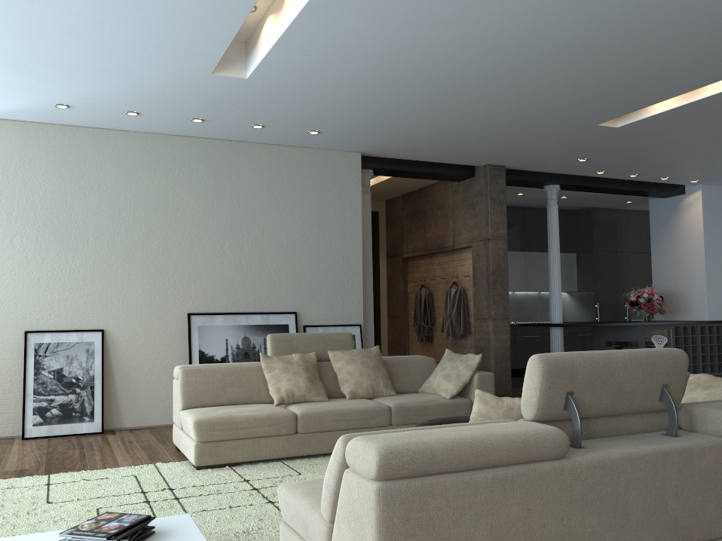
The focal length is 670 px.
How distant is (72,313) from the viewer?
21.1 feet

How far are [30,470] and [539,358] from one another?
3.99m

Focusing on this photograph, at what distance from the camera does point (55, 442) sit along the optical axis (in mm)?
5899

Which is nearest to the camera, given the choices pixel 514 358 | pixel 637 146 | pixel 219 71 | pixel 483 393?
pixel 483 393

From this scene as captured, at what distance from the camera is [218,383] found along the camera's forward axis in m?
5.35

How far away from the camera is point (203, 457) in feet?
15.4

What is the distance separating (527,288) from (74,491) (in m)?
9.29

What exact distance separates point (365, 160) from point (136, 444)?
4249 millimetres

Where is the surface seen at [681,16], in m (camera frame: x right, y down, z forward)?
(2.08, -1.64, 4.36)

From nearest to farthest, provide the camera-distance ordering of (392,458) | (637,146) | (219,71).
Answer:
(392,458)
(219,71)
(637,146)

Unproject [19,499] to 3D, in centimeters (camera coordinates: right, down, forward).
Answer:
(-206, 138, 400)

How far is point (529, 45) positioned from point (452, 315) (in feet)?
16.3

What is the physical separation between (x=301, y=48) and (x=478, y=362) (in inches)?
116

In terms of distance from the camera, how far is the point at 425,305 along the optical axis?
10026 mm

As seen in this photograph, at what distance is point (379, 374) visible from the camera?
5.77 meters

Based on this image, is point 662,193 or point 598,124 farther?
point 662,193

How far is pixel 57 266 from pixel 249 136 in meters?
2.31

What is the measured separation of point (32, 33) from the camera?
14.5 feet

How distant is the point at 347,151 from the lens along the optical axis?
776 centimetres

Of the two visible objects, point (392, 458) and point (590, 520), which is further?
point (590, 520)

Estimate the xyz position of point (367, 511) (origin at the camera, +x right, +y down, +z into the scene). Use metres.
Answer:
(0.02, 0.75, 2.08)

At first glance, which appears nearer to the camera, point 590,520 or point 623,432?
point 590,520

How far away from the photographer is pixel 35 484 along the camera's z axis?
4.34 m
